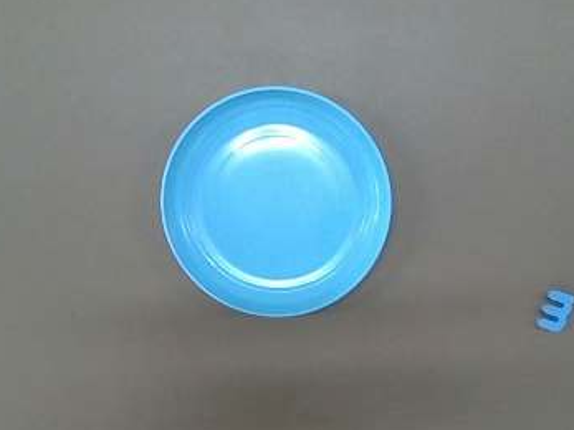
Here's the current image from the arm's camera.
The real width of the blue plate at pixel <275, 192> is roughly 20 cm.
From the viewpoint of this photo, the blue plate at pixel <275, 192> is 57 cm away.
